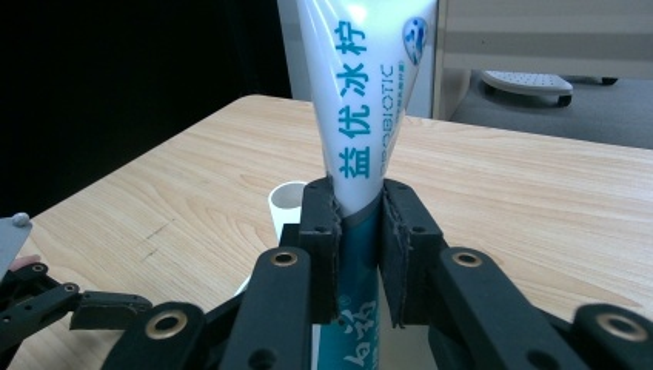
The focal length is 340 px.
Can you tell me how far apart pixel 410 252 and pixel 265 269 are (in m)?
0.032

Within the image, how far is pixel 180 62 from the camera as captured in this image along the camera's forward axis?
1.349 meters

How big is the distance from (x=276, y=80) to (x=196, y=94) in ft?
1.181

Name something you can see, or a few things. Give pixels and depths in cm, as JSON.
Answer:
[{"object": "toothpaste tube", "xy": [358, 108], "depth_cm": 8.0}]

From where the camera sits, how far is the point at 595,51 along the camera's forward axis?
3.382 ft

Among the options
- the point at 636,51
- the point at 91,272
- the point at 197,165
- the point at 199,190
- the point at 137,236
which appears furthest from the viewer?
the point at 636,51

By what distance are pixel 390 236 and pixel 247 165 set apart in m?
0.304

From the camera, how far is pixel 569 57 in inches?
42.24

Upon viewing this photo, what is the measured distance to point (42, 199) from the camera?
3.607 feet

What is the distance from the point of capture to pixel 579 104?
156.4 centimetres

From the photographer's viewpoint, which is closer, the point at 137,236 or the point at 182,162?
the point at 137,236

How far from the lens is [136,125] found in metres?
1.284

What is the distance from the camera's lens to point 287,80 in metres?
1.612

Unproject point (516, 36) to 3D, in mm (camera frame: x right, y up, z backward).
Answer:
(641, 499, -1117)

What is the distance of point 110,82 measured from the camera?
1.158 metres

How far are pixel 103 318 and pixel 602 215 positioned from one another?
35.1 centimetres

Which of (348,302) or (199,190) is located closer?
(348,302)

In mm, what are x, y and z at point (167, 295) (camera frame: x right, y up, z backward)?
(-116, -81, -243)
